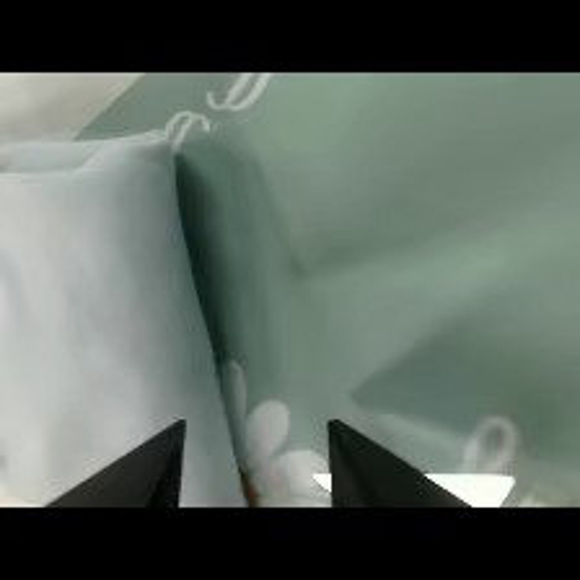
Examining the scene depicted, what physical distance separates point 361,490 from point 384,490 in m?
0.02

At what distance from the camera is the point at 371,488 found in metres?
0.15

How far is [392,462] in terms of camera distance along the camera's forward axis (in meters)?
0.16

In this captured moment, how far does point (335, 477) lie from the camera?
18.3cm

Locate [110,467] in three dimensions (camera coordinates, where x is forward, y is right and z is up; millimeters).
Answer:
(152, -36, -37)

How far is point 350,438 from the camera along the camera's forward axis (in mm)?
175

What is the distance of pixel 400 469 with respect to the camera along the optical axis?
0.495ft

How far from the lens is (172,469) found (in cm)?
17.0

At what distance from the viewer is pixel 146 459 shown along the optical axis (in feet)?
0.52

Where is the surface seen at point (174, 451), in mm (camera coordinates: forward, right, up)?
(171, -22, -37)

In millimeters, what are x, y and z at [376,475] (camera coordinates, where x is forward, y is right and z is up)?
(149, 31, -38)

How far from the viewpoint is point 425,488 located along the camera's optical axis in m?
0.14

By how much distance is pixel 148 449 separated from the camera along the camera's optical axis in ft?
0.54
